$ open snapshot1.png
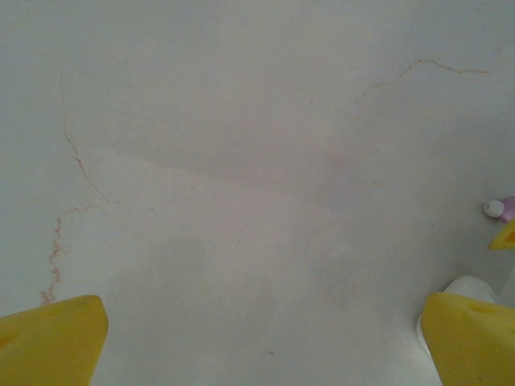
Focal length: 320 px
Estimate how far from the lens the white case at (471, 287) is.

Approx. 0.216 meters

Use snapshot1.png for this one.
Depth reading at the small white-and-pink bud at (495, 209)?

Approx. 0.227 meters

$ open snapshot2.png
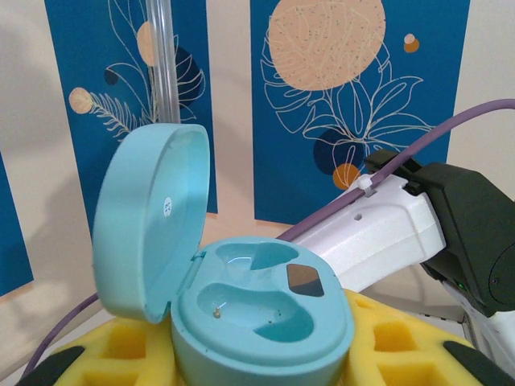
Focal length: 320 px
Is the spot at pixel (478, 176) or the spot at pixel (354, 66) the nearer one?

The spot at pixel (478, 176)

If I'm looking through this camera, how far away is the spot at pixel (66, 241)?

Approx. 0.617 meters

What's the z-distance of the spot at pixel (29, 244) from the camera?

Approx. 0.553 meters

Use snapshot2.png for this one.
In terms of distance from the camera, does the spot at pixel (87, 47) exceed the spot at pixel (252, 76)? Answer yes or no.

No

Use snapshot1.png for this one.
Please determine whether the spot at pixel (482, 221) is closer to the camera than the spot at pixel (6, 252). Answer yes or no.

No

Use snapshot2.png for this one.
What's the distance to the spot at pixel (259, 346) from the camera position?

Approx. 0.063 meters

